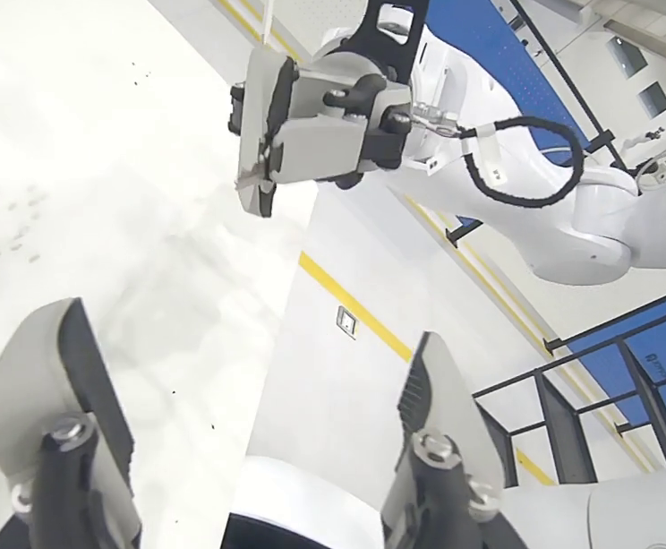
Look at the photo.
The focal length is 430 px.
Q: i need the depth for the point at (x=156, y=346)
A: Approx. 298 millimeters.
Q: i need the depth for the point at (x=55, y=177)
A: Approx. 303 millimeters.
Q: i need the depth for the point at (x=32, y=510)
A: Approx. 62 millimeters.
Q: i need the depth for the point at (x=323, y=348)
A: Approx. 1772 millimeters.
